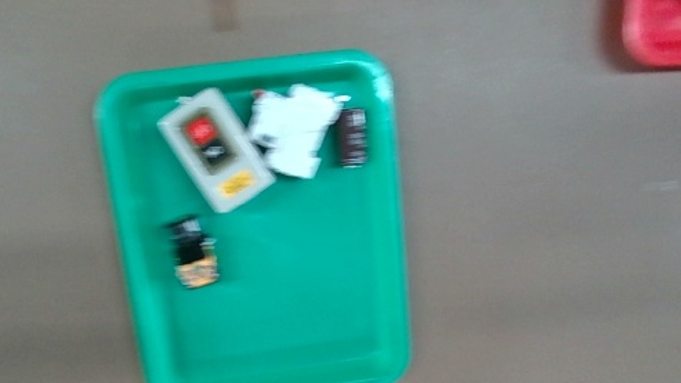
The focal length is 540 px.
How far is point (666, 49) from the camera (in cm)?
50.6
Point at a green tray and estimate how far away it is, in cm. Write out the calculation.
Position in the image: (301, 320)
Edges: (120, 248), (401, 218)
Apparent size = √((401 − 120)² + (248 − 218)²) = 283 px
Physical size ≈ 26.7 cm
Distance from the camera = focal length × physical size ÷ apparent size = 540 × 26.7 ÷ 283 = 50.9 cm
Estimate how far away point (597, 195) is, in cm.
55.3
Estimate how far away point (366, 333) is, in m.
0.56
